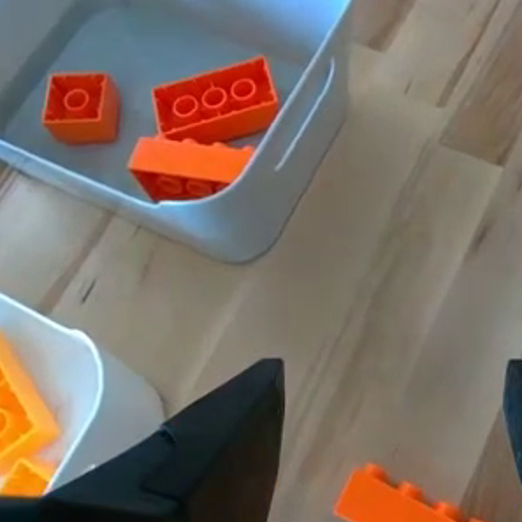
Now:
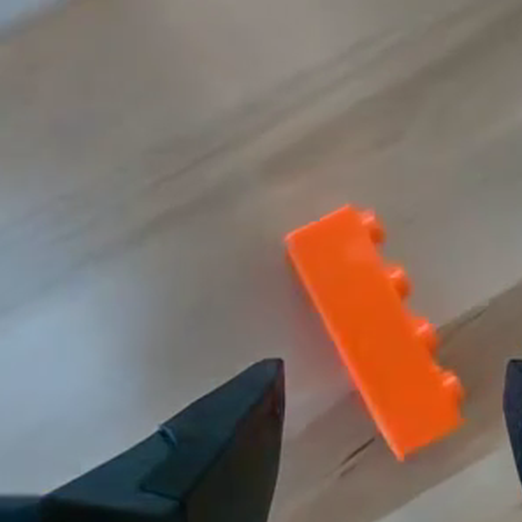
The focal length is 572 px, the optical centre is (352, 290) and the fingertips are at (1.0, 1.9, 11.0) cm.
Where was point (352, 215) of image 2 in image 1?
[360, 472]
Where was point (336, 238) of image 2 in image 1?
[359, 491]
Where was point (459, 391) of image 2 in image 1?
out of view
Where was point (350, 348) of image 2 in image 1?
out of view
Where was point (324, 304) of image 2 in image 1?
out of view
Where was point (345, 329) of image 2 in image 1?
out of view
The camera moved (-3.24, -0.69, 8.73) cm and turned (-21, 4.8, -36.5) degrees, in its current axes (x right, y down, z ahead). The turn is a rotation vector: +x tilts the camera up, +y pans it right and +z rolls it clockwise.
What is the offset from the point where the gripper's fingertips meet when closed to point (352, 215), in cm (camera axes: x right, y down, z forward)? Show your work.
Same point in image 1: (360, 472)
Lens distortion: small
Without the rotation = (360, 472) rotated by (21, -4.8, 36.5) degrees = (273, 226)
Parallax in x = 273 - 352 = -79 px
Pixels from centre = 273 - 352 = -79 px
Depth = (focal length * move right - pixels from centre * move ahead) / parallax = (572 * (-3.24) - (-79) * 8.73) / (-79) = (-1853.28 - (-689.67)) / (-79) = -1163.61 / (-79) = 14.7 cm
Right of the camera = (x - centre x) * depth / focal length = (352 - 352) * 14.7 / 572 = 0.0 cm
Down from the camera = (y - centre y) * depth / focal length = (215 - 290) * 14.7 / 572 = -1.9 cm
From the fingertips = (right, down, depth) - fingertips = (0.0, -1.9, 14.7) - (1.0, 1.9, 11.0) = (-1.0, -3.8, 3.7) cm
Between the fingers? no
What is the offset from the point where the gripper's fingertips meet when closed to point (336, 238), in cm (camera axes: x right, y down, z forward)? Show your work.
Same point in image 1: (359, 491)
Lens distortion: small
Without the rotation = (359, 491) rotated by (21, -4.8, 36.5) degrees = (262, 240)
Parallax in x = 262 - 336 = -74 px
Pixels from centre = 262 - 352 = -90 px
Depth = (focal length * move right - pixels from centre * move ahead) / parallax = (572 * (-3.24) - (-90) * 8.73) / (-74) = (-1853.28 - (-785.7)) / (-74) = -1067.58 / (-74) = 14.4 cm
Right of the camera = (x - centre x) * depth / focal length = (336 - 352) * 14.4 / 572 = -0.4 cm
Down from the camera = (y - centre y) * depth / focal length = (238 - 290) * 14.4 / 572 = -1.3 cm
From the fingertips = (right, down, depth) - fingertips = (-0.4, -1.3, 14.4) - (1.0, 1.9, 11.0) = (-1.4, -3.2, 3.4) cm
Between the fingers? no
